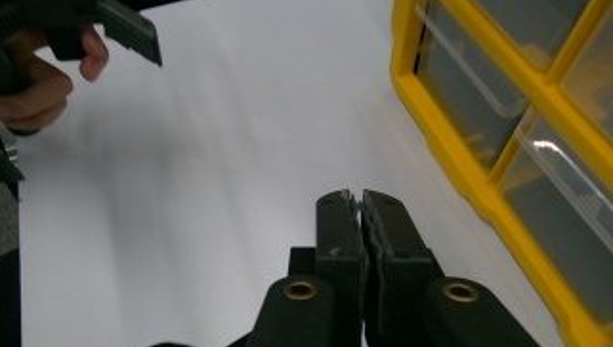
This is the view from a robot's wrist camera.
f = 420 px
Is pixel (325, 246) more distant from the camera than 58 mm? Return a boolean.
true

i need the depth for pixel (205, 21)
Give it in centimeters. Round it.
Approximately 45 cm.

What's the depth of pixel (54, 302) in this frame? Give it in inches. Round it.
11 in or so.

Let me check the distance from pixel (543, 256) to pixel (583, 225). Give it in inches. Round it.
approx 2 in

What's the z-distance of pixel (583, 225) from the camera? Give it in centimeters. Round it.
Its depth is about 22 cm.

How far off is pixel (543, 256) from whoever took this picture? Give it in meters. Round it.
About 0.26 m.

